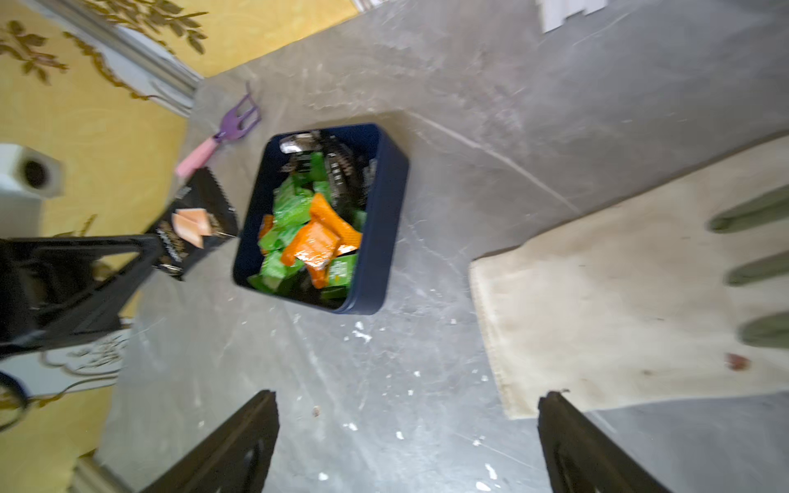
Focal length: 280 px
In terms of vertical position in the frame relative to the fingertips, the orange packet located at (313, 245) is further up.
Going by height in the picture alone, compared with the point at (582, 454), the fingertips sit higher.
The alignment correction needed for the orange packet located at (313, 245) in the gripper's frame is 0.098 metres to the left and 0.044 metres down.
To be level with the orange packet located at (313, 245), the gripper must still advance 0.207 metres.
